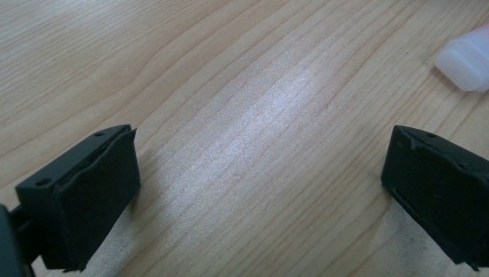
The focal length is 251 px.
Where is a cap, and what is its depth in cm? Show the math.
Position in the image: (467, 57)
Opposite edges: (462, 36), (462, 89)
Size in pixels = 89 − 36 = 53 px
Real size ≈ 2.3 cm
Distance = focal length × real size ÷ size in pixels = 251 × 2.3 ÷ 53 = 10.9 cm
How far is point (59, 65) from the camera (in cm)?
11.6
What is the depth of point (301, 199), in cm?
9.4
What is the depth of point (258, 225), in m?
0.091
